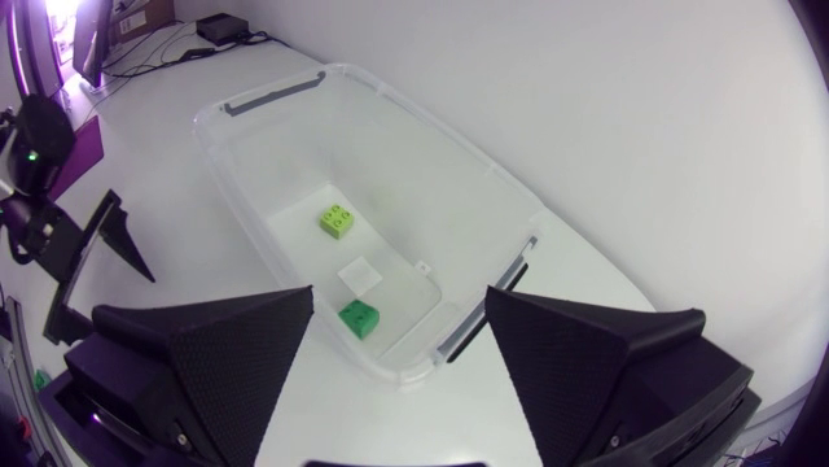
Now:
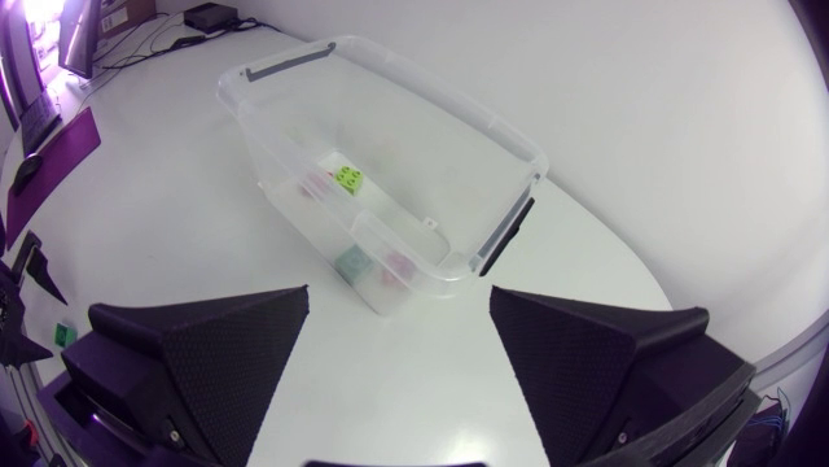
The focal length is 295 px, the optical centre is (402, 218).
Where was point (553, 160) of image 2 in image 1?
[565, 196]
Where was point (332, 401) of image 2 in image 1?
[304, 444]
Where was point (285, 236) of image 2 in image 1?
[270, 275]
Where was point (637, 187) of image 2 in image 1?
[652, 229]
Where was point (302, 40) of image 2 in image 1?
[308, 58]
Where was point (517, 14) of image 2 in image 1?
[530, 38]
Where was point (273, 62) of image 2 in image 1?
[256, 95]
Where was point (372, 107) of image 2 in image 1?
[365, 141]
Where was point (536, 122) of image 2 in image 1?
[548, 156]
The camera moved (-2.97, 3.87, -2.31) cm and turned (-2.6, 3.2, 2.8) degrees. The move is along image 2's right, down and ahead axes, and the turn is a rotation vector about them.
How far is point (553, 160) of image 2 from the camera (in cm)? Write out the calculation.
In image 1: (565, 196)
Lens distortion: too large to triangulate
Depth ≈ 51.3 cm
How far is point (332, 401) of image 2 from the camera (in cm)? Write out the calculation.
In image 1: (304, 444)
Lens distortion: too large to triangulate
Depth ≈ 24.6 cm
